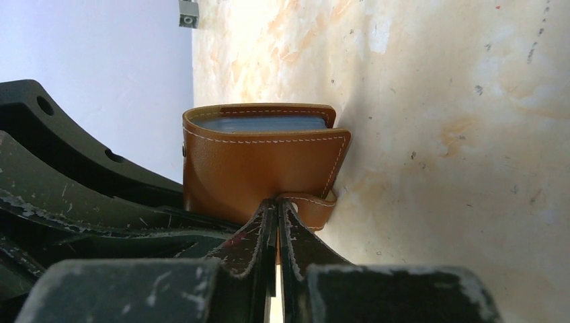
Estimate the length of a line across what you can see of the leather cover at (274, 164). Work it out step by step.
Actual span ~ 7.3 cm
Edge pixels: (184, 160), (339, 168)
Span in pixels = sqrt((339 - 184)**2 + (168 - 160)**2) = 155 px
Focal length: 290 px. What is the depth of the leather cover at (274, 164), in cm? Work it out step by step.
Depth = focal length * actual span / span in pixels = 290 * 7.3 / 155 = 13.7 cm
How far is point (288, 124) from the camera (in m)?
0.138
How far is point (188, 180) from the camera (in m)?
0.133
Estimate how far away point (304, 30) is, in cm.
17.8
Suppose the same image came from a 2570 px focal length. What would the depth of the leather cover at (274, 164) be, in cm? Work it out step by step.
Depth = focal length * actual span / span in pixels = 2570 * 7.3 / 155 = 121.0 cm
